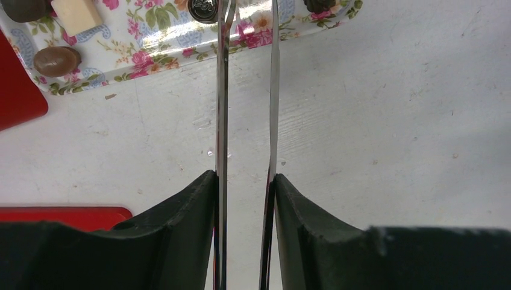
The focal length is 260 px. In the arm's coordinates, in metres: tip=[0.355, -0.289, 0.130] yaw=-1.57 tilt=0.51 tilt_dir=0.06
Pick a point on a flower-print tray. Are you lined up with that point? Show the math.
Flower-print tray: pixel (149, 39)
Spot straight below the gripper: (254, 121)
Error right in the picture ≈ -0.092 m
Error up in the picture ≈ 0.075 m
Picture right, in the arm's axes = (cos(yaw), sin(yaw)) = (cos(-1.57), sin(-1.57)) = (0.001, -1.000)
Picture up, in the arm's axes = (-sin(yaw), cos(yaw)) = (1.000, 0.001)
Move = error right · picture right + error up · picture up = -0.092 · (0.001, -1.000) + 0.075 · (1.000, 0.001) = (0.075, 0.092) m
Target = tip + move = (0.355, -0.289) + (0.075, 0.092) = (0.430, -0.197) m
Distance to move = √(0.075² + 0.092²) = 0.119 m
Lined up (within 0.02 m)? 0.119 ≥ 0.02, so no
